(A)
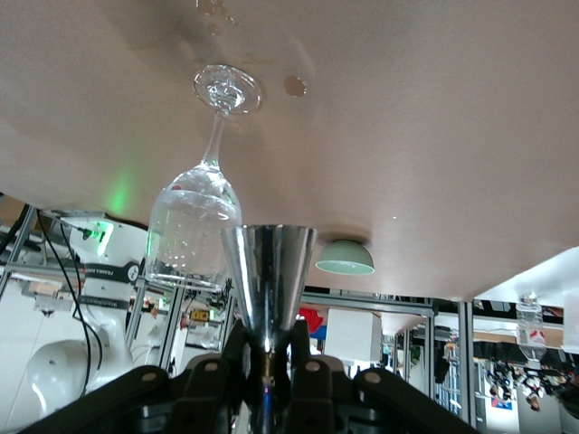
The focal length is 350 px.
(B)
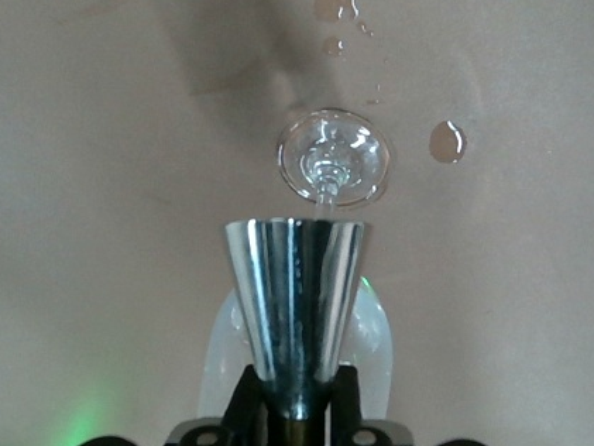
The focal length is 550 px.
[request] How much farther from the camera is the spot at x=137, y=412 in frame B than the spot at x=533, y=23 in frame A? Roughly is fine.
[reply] 0.34 m
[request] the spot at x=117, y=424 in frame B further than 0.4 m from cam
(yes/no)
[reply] yes
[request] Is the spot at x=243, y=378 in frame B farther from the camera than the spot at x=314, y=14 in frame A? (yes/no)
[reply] no
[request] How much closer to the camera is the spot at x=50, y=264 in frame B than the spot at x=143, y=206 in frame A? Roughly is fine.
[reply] 0.30 m
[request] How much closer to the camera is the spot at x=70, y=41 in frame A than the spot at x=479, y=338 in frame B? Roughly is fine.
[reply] 0.11 m
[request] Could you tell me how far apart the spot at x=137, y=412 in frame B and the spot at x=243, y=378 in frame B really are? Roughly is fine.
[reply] 0.48 m
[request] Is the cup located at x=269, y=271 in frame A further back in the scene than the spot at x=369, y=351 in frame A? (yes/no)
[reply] no
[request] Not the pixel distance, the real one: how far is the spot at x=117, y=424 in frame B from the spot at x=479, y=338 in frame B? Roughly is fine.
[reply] 0.40 m
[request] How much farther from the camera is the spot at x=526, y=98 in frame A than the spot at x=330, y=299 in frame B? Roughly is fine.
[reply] 0.18 m
